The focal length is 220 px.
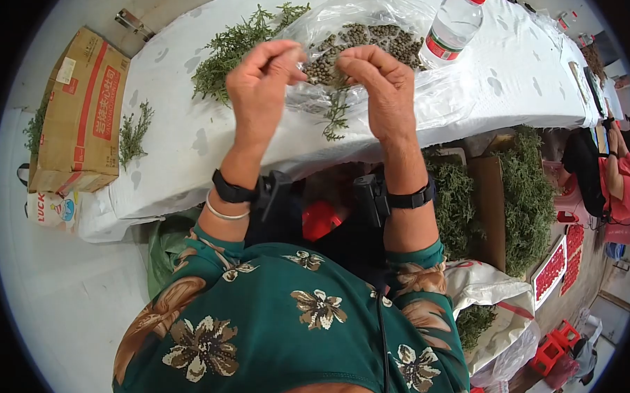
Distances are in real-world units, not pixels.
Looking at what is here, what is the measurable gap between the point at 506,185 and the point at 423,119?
0.490m

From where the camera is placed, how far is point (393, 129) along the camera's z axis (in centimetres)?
19.7

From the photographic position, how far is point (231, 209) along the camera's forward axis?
268 mm

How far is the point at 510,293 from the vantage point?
389 mm

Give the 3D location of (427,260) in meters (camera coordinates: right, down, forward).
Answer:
(0.172, 0.098, 0.285)

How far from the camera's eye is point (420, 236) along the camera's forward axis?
27.6 centimetres

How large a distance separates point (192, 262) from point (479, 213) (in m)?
0.974

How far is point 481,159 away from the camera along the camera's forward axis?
0.622 meters

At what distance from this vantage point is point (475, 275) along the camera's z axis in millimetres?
512

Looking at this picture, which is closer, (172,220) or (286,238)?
(286,238)

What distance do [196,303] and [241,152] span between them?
0.536 ft

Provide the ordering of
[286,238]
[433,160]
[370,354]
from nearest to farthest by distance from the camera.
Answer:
[370,354] < [286,238] < [433,160]

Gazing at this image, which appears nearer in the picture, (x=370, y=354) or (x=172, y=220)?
(x=370, y=354)

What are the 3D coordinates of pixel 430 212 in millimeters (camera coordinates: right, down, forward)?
(161, 22, 269)

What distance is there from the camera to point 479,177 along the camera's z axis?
2.169ft

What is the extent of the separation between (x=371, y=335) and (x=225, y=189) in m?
0.241

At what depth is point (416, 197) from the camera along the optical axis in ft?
0.805

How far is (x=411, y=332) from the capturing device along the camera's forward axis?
198 mm

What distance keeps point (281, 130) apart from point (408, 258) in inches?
11.23

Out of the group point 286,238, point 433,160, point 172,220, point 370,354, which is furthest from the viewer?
point 172,220

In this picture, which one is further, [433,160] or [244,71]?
[433,160]

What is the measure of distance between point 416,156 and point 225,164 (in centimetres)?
21.8

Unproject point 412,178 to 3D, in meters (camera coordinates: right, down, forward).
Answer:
(0.113, -0.021, 0.230)
